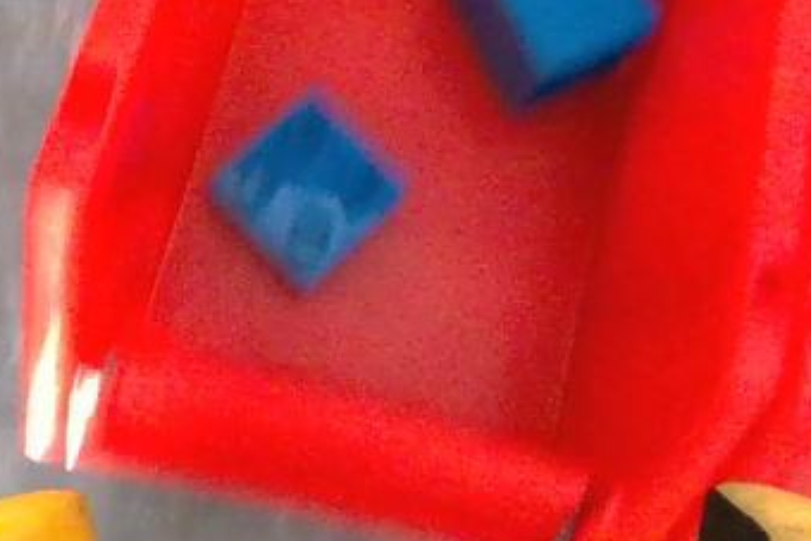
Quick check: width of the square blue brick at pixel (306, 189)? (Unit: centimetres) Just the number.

3.1

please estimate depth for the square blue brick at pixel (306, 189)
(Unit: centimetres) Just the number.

20.2

